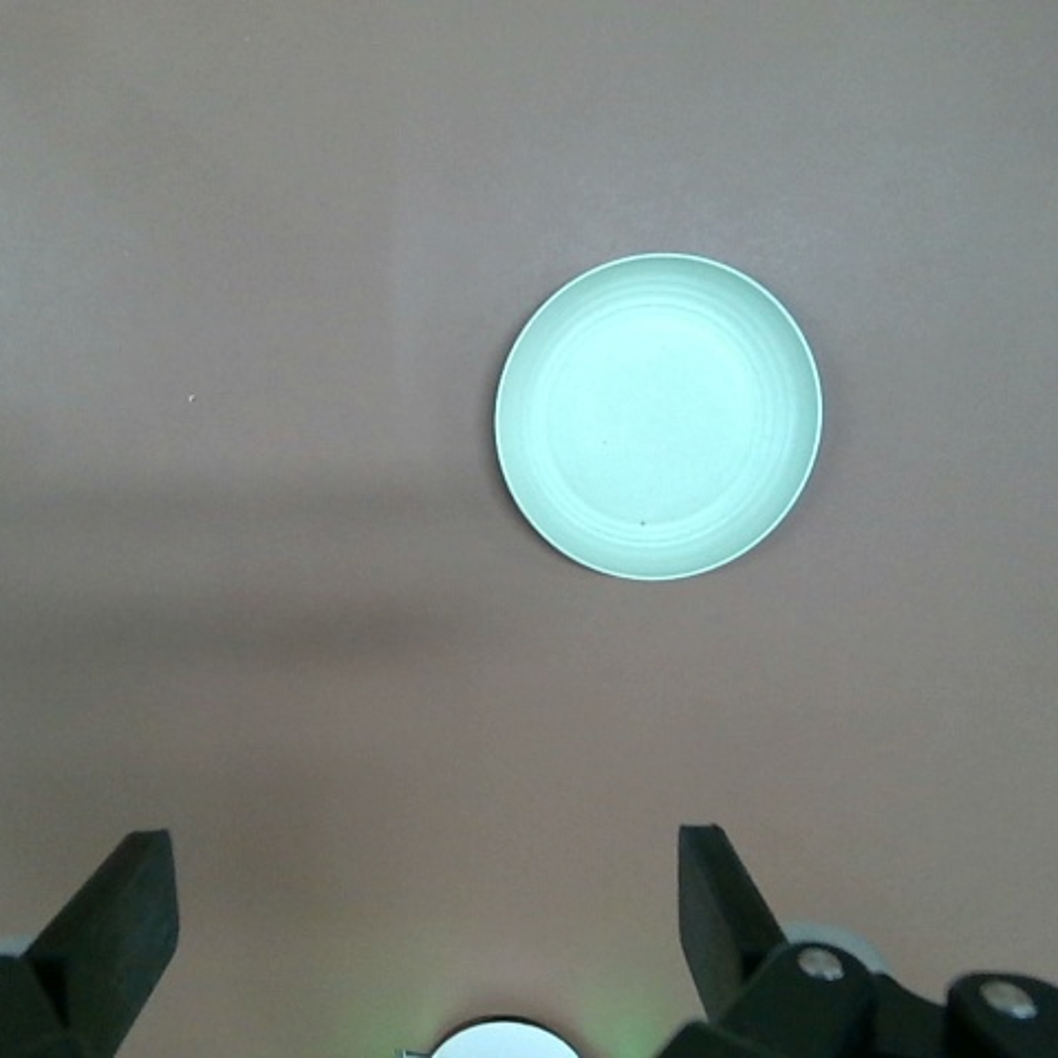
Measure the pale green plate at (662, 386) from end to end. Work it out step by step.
True span ≈ 22.5 cm
Edge pixels: (659, 254), (659, 578)
Span in pixels = 578 - 254 = 324 px
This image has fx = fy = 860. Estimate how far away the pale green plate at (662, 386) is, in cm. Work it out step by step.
Distance from the camera = focal length · true span / span in pixels = 860 · 22.5 / 324 = 59.7 cm
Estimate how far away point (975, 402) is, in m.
0.598
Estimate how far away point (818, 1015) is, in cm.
9.5
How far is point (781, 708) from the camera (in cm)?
64.7
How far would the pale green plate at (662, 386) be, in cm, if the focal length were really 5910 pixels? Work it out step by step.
Distance from the camera = focal length · true span / span in pixels = 5910 · 22.5 / 324 = 410.4 cm
